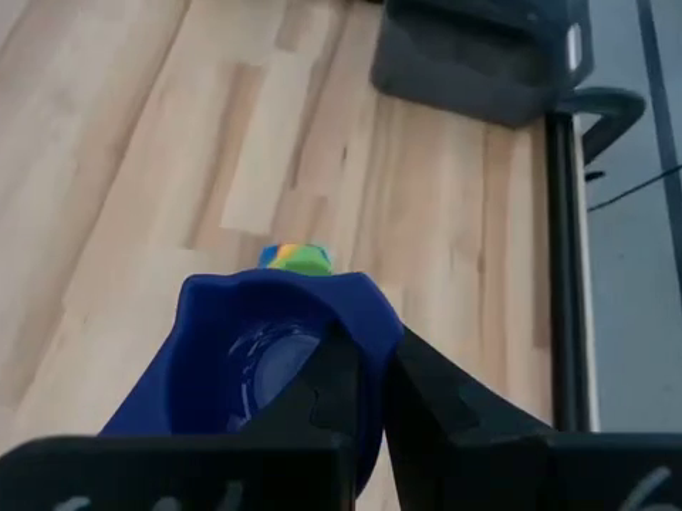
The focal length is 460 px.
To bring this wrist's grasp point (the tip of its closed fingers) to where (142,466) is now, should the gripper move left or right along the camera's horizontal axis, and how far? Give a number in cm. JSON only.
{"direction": "left", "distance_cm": 2.2}

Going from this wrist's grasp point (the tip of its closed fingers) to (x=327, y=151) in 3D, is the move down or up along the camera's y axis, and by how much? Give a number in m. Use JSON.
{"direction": "up", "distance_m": 0.115}

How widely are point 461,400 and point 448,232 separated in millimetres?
361

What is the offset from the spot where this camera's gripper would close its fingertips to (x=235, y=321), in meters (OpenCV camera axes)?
(-0.034, -0.003, 0.005)

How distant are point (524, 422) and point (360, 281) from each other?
0.048 metres

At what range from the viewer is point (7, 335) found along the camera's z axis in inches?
12.34

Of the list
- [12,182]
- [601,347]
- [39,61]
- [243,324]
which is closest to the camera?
[243,324]

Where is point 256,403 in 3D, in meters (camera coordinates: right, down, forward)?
(-0.022, 0.038, 0.115)

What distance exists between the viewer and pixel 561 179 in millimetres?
451

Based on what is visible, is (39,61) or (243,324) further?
(39,61)

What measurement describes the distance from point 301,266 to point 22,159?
10.17 inches

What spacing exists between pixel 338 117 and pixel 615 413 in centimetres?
129.3

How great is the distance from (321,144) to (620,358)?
4.361ft

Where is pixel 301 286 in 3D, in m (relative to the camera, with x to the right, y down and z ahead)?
(-0.009, 0.007, 0.105)

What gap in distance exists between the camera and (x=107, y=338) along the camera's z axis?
0.326 m

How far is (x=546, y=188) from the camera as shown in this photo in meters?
0.459

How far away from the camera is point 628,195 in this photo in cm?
163.7

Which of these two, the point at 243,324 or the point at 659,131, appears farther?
the point at 659,131

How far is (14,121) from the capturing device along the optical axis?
377 millimetres

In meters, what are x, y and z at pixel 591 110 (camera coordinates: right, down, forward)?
(0.255, -0.148, 0.473)

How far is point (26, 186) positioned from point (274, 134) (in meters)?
0.209

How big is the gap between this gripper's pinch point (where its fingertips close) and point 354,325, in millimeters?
14

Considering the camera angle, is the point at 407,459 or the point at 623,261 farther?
the point at 623,261

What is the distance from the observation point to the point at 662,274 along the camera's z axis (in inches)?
60.09

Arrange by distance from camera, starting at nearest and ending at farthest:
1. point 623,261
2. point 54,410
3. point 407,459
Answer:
point 407,459, point 54,410, point 623,261

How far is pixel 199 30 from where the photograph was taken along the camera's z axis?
44.9 cm

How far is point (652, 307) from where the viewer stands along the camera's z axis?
146.8cm
